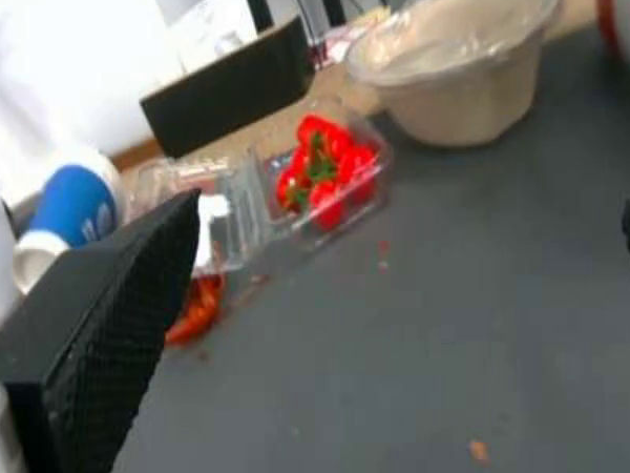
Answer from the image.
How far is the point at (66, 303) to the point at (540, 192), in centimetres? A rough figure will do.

28 cm

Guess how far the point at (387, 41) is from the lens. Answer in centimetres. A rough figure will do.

46 cm

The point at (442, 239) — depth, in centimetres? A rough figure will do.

31 cm

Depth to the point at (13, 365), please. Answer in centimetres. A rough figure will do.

8 cm

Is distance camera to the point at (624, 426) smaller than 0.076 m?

no

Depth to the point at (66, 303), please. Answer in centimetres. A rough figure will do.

9 cm

